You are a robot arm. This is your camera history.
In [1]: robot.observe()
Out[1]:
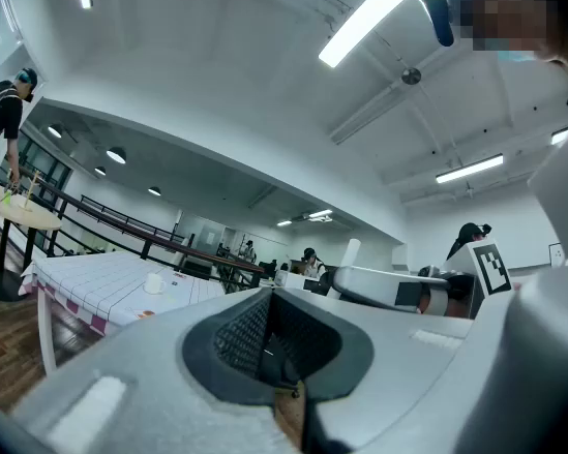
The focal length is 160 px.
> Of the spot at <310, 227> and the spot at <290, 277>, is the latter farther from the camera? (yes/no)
no
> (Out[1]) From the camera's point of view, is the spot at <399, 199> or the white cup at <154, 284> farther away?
the spot at <399, 199>
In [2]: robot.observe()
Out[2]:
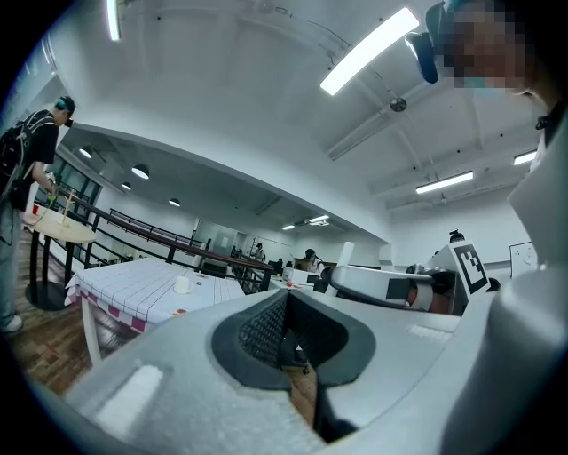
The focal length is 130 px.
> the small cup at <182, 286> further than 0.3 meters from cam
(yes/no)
yes
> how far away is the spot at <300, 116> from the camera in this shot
2.04 meters
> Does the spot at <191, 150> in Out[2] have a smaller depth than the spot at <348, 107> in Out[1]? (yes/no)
yes
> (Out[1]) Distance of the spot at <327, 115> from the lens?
2.22 meters
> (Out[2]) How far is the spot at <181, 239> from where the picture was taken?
4.57 meters
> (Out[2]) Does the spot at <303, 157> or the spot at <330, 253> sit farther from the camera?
the spot at <330, 253>
